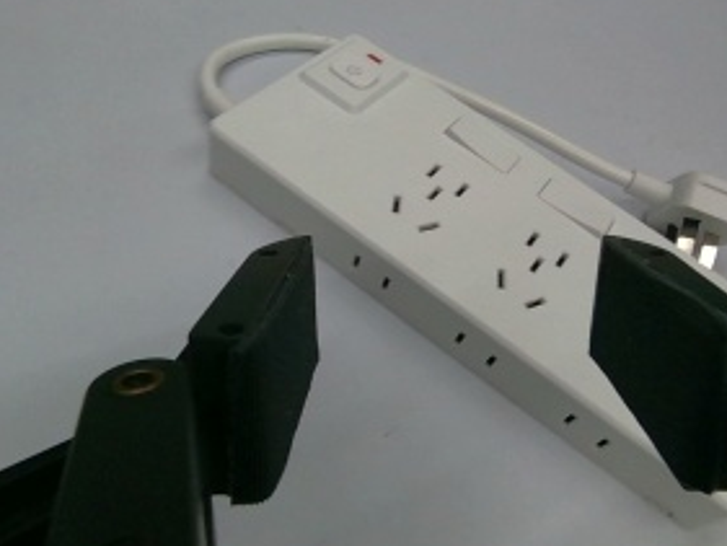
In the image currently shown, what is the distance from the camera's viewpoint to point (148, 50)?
0.249 m

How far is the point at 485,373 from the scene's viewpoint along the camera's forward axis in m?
0.187

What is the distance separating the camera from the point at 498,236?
0.637 feet

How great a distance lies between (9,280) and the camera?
0.605ft

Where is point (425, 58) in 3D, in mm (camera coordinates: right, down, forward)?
(32, -107, 278)

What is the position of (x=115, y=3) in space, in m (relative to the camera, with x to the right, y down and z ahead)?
(-0.110, -0.121, 0.261)

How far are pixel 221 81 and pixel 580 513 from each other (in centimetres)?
21.7

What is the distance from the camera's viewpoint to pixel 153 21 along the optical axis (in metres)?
0.260

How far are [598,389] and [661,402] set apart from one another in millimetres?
90

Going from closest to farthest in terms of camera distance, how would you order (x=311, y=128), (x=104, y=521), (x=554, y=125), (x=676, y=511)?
(x=104, y=521) < (x=676, y=511) < (x=311, y=128) < (x=554, y=125)

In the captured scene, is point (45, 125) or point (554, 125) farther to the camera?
point (554, 125)

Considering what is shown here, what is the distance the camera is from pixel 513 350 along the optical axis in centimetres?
17.3

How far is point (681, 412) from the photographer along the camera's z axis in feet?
0.262

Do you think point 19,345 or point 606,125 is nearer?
point 19,345

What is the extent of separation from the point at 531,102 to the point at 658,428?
0.724ft

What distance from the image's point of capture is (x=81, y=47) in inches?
9.58

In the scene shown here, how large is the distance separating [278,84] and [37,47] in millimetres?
104
